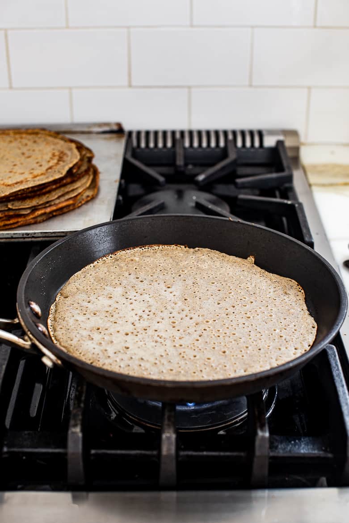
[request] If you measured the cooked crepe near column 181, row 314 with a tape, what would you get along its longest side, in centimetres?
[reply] 24.0 centimetres
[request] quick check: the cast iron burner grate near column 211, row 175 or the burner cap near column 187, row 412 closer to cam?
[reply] The burner cap
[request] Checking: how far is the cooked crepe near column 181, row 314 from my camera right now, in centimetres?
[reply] 79.5 centimetres
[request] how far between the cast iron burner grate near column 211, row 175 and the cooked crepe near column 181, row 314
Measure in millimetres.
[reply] 291 millimetres
